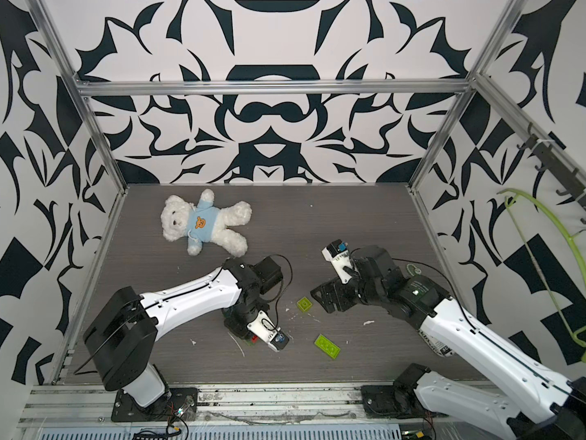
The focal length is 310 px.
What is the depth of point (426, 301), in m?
0.52
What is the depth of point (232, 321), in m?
0.72
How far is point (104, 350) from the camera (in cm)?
44.9
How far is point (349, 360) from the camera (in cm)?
82.8
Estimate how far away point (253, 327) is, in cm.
70.9
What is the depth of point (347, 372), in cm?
80.8
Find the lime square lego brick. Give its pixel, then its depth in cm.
(304, 304), 90.2 cm
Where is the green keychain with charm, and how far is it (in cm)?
(412, 270), 99.8 cm
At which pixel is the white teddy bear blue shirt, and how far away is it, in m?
(199, 223), 1.010 m
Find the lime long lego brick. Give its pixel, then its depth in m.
(325, 345), 0.842 m
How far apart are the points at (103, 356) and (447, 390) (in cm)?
61.6
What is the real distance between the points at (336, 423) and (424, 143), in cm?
96.2
